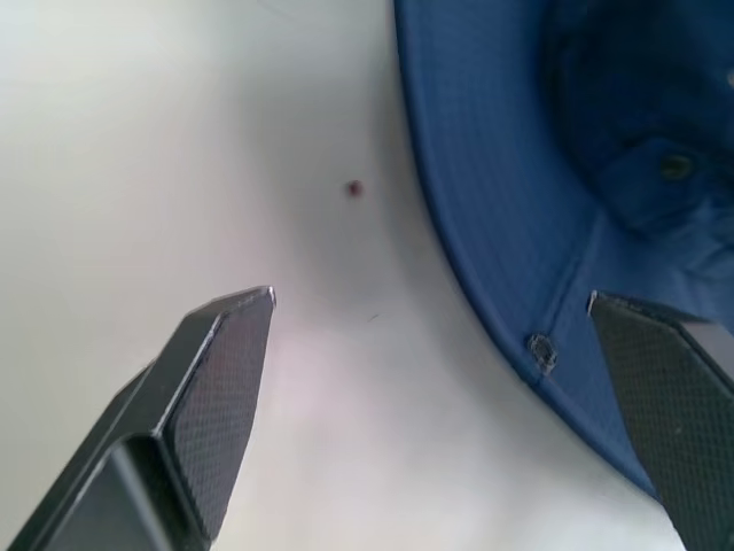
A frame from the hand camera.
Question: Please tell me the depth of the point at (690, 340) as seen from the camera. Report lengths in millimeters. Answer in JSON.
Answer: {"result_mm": 69}

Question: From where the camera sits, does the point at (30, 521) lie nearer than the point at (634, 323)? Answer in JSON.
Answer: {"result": true}

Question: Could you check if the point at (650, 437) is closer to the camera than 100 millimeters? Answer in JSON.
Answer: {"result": true}

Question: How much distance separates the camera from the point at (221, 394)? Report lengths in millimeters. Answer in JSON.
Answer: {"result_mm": 72}

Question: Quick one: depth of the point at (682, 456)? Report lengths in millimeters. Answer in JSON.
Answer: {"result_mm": 70}

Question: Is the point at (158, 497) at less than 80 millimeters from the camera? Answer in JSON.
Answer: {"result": true}

